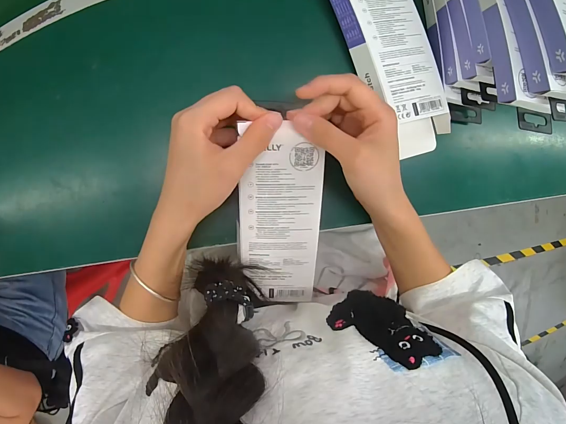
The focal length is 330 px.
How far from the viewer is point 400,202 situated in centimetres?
26.2

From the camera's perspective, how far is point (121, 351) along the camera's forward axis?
0.240 meters

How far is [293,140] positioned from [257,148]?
0.032m

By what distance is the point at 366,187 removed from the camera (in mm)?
244

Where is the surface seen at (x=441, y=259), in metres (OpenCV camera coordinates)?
(0.173, 0.048, 0.319)

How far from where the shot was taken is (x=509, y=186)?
13.35 inches

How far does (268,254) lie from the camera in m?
0.299

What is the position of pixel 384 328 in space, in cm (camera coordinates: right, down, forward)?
(7.4, 8.2, 21.4)

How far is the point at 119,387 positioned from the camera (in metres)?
0.202

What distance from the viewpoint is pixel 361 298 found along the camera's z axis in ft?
0.838

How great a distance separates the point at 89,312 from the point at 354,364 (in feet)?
0.904

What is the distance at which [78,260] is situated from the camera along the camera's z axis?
0.314 metres

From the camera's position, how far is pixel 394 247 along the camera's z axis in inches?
12.03

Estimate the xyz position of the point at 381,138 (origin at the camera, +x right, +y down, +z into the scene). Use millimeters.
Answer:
(75, -57, 237)

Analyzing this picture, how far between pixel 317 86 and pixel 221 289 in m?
0.170

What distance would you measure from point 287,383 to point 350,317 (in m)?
0.074
